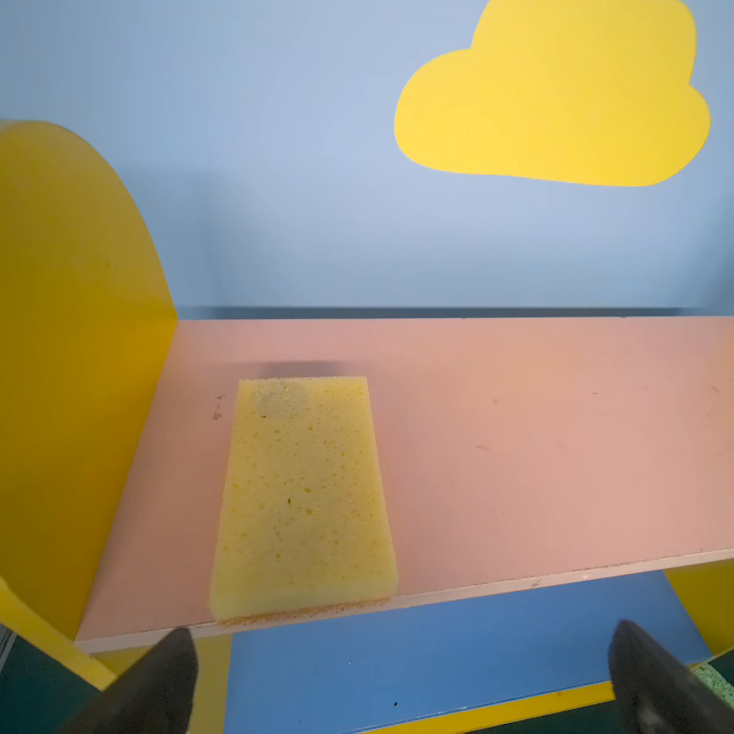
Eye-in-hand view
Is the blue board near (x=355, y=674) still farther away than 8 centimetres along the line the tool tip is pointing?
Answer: Yes.
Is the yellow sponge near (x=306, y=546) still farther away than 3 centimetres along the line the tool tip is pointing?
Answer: Yes.
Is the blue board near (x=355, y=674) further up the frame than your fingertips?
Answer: No.
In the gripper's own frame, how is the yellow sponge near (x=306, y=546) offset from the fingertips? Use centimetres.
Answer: 3.8 to the left, then 4.4 down, then 7.2 forward
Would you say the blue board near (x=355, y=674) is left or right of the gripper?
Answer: left
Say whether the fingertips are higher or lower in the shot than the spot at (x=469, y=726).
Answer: Higher.
